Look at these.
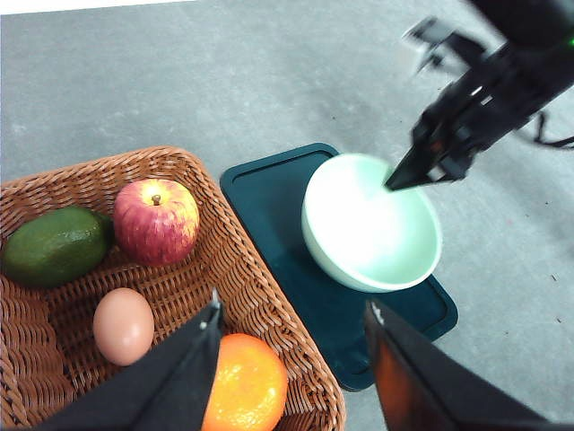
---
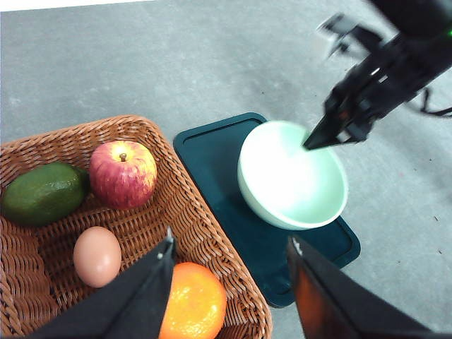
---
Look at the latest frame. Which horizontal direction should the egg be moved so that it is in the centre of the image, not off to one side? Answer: right
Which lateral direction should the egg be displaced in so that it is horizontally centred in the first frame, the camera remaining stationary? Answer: right
